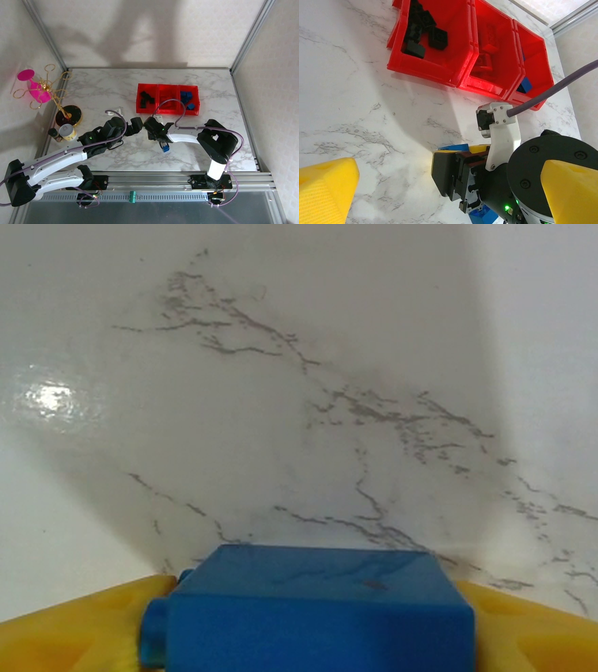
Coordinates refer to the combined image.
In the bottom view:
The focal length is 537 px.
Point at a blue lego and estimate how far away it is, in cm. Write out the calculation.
Location: (318, 643)
Endpoints: (140, 632), (474, 632)
Apparent size = 474 - 140 = 334 px
Real size ≈ 4.4 cm
Distance from the camera = focal length · real size / apparent size = 537 · 4.4 / 334 = 7.1 cm
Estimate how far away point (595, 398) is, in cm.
9.6
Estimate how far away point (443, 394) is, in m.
0.098
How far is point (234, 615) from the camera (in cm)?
6.9
